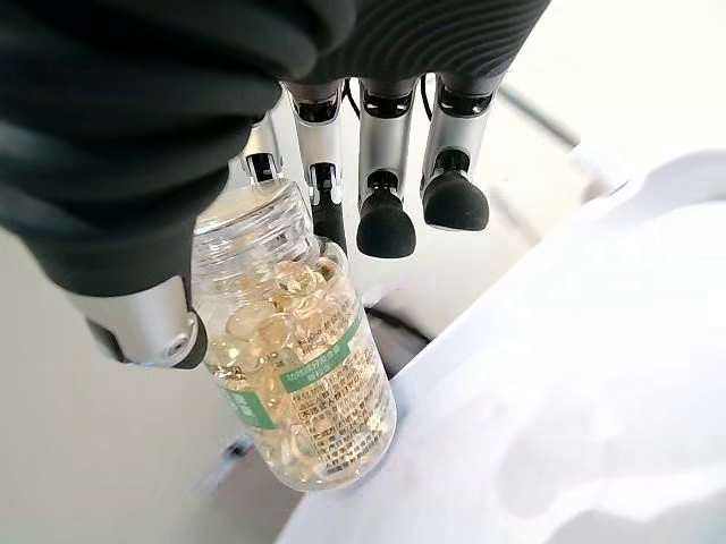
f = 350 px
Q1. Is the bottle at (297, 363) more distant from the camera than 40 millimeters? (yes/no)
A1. Yes

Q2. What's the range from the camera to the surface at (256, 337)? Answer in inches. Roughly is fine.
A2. 3 inches

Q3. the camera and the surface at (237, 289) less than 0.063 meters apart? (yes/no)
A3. No

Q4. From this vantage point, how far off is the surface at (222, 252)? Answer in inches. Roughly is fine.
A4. 3 inches

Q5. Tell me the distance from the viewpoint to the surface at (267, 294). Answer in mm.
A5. 86 millimeters

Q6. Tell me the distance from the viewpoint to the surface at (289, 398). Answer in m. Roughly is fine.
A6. 0.09 meters

